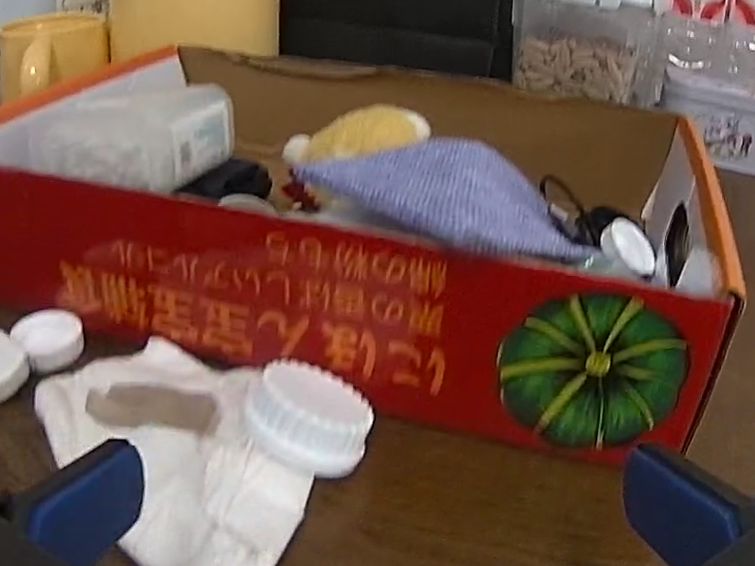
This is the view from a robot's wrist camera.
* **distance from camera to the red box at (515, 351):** 22.4 centimeters.
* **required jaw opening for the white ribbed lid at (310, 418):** 3.8 centimeters.
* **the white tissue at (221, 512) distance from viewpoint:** 19.4 centimeters.
